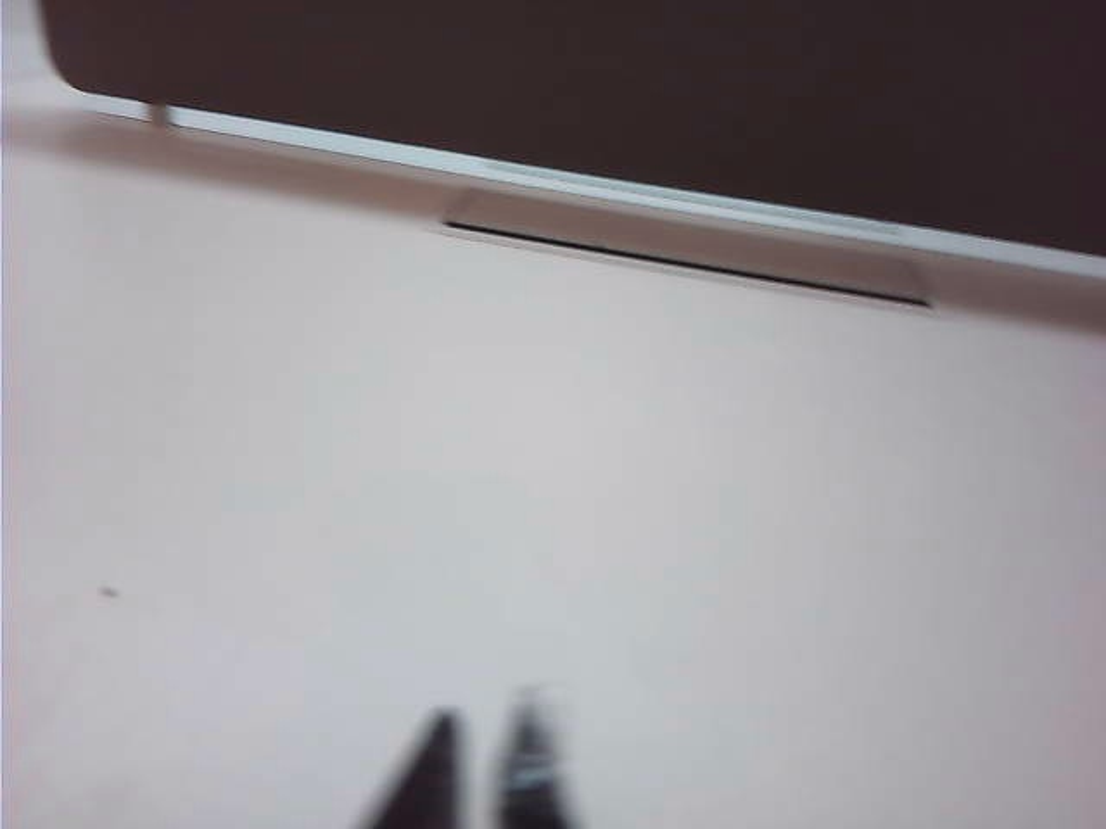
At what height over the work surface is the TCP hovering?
133 mm
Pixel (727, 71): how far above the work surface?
119 mm
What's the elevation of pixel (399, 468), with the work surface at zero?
0 mm
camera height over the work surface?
217 mm
